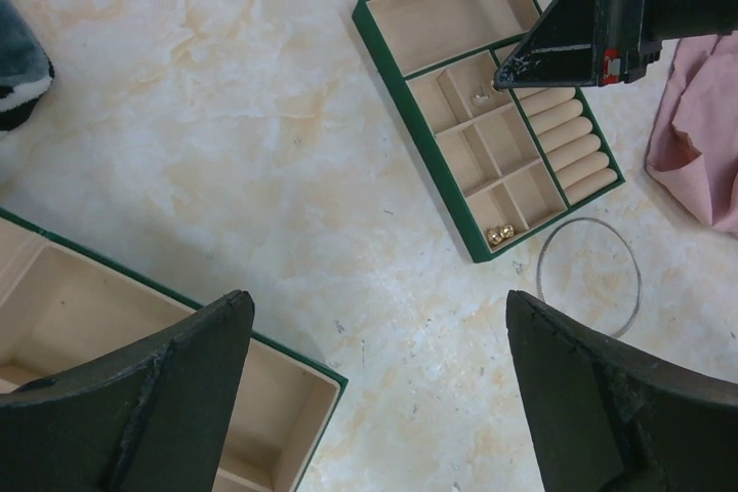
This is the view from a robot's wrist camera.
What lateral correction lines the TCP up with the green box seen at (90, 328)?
0.169 m to the left, approximately.

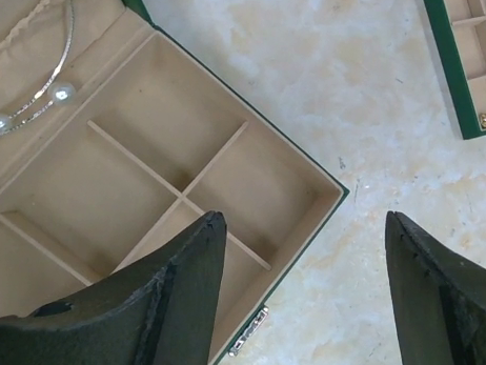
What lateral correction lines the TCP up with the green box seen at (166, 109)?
0.104 m to the left, approximately.

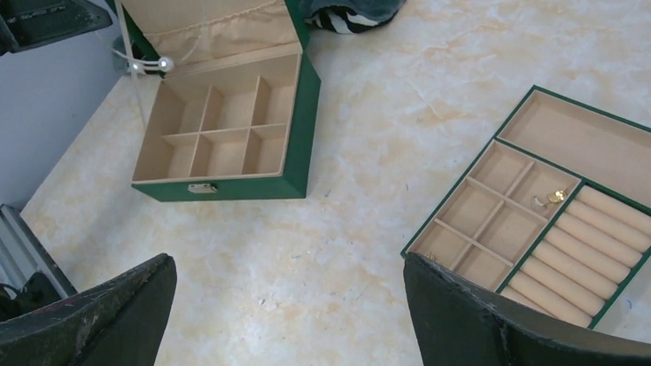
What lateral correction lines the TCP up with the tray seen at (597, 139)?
0.286 m to the right, approximately.

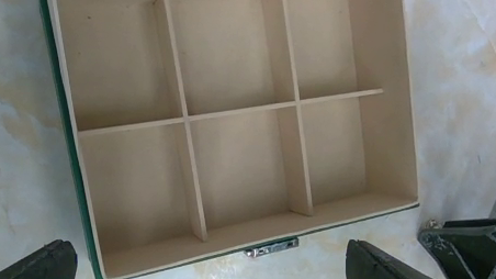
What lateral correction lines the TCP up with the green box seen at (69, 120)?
0.076 m to the left, approximately.

